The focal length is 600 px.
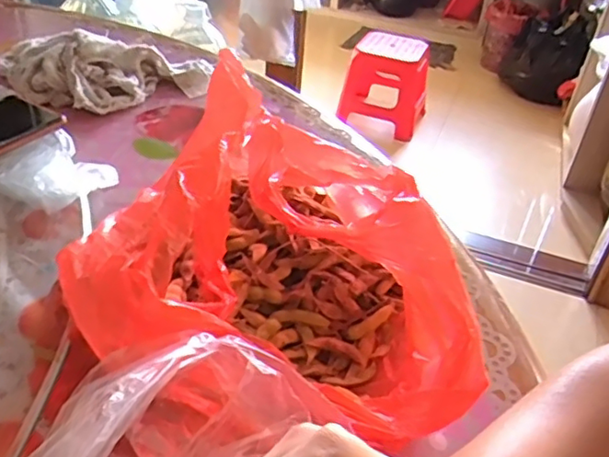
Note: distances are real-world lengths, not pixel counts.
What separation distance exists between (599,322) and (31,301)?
146.7 centimetres

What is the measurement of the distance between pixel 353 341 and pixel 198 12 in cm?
152.4

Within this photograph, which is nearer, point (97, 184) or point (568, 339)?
point (97, 184)

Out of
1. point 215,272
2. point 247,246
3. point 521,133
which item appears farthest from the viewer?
point 521,133

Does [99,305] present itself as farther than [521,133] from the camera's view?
No

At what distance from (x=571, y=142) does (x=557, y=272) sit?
2.174 ft

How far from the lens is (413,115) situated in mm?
2145

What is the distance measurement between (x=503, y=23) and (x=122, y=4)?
1.606m

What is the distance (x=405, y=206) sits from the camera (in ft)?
1.183

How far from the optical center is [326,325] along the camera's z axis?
396 mm

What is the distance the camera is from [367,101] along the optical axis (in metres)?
2.314

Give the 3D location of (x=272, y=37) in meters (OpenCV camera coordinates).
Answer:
(-0.075, -0.451, 1.405)

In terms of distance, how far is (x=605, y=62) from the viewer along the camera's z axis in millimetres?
1863

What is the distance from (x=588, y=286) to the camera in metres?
1.552

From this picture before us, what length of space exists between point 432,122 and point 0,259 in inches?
76.42

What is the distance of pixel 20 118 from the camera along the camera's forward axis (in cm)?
52.1

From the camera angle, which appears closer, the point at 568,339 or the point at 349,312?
the point at 349,312

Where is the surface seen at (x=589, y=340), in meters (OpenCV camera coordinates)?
(0.716, 0.282, 1.514)

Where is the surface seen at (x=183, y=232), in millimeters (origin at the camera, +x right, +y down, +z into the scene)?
(-63, 2, 312)

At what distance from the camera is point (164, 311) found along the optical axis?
11.29 inches

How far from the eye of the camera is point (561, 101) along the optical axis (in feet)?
7.774

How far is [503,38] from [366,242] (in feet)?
8.249

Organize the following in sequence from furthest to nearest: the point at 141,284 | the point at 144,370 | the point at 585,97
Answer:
the point at 585,97, the point at 141,284, the point at 144,370
